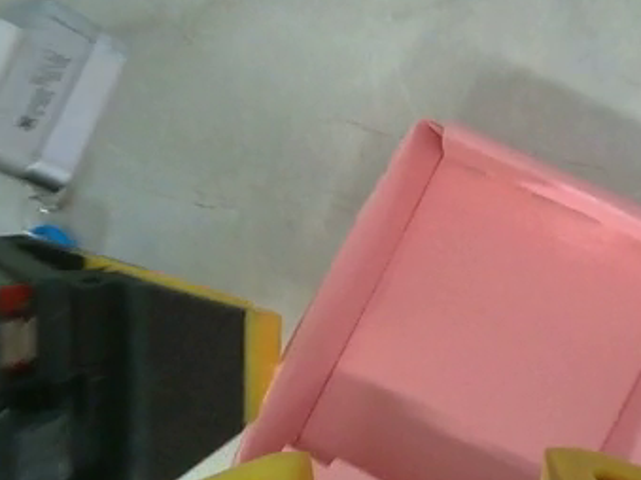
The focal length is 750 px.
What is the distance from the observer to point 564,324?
26.1 cm

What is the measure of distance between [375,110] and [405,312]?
0.077m

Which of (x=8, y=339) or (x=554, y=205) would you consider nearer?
(x=8, y=339)

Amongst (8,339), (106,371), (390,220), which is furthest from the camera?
(390,220)

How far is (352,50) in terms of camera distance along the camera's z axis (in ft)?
0.927

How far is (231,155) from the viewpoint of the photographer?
0.959 feet

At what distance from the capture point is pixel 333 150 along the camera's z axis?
28.3cm

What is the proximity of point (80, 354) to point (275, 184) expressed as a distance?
4.66 inches

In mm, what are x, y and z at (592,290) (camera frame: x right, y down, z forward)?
(98, 18, 258)

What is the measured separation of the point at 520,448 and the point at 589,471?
7.62 inches

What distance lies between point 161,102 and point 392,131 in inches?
3.64

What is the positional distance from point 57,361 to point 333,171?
13.4 centimetres

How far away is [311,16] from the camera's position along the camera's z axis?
0.941 feet

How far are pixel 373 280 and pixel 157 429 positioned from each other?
0.329ft

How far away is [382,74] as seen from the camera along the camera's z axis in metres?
0.279

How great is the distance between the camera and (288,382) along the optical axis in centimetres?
25.2

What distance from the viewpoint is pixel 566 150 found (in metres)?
0.262

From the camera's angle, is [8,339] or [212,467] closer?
[8,339]

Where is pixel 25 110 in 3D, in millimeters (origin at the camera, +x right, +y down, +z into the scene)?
(-69, -31, 182)

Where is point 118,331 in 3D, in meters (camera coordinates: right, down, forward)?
(-0.050, 0.023, 0.195)

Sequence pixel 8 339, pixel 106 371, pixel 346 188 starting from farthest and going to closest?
pixel 346 188
pixel 106 371
pixel 8 339

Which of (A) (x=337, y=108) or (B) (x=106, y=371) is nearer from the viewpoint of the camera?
(B) (x=106, y=371)

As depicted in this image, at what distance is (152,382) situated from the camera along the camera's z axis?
0.644ft
